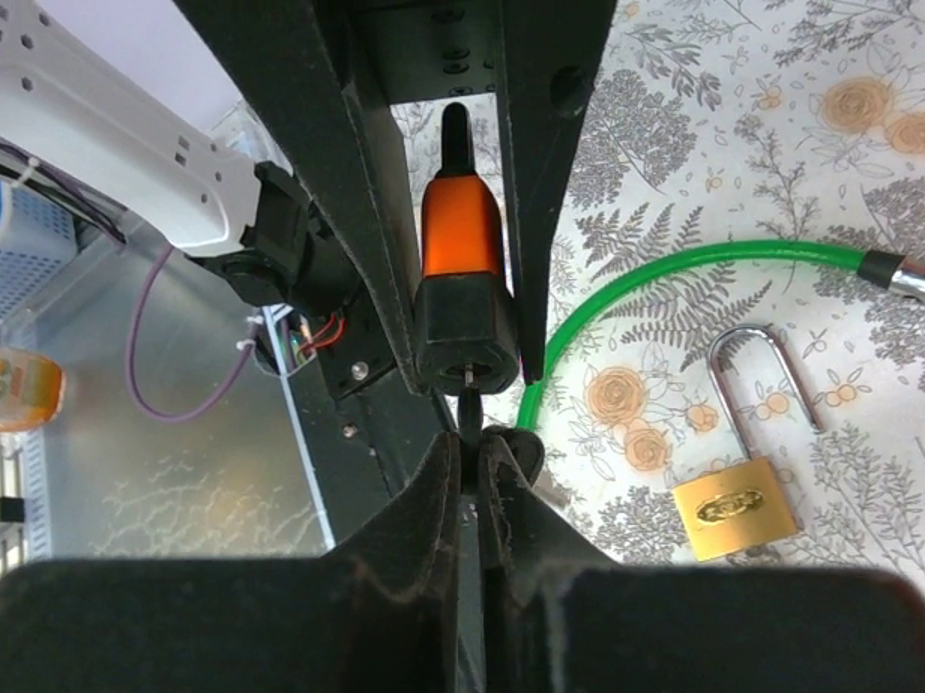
In a NumPy image array indexed as img[row, col] with row 0 at the top, is the row index of the brass padlock larger than that of the orange-and-black lock cylinder at (467, 330)?
yes
Slicing the image top to bottom at a point between the brass padlock and the orange-and-black lock cylinder at (467, 330), would the brass padlock be in the left or right half?
right
Suppose a lens blur is added that grows stronger with distance from the camera. Which of the brass padlock or the orange-and-black lock cylinder at (467, 330) would be less blurred?
the orange-and-black lock cylinder
Placing a thin print of this photo face down on a lightbox and looking down through the paper, which side would the brass padlock appear on: right or left?
left
With view-space z negative in front of the camera, would the brass padlock or the orange-and-black lock cylinder at (467, 330) have a z of greater magnitude? Answer the orange-and-black lock cylinder at (467, 330) or the brass padlock.
the brass padlock
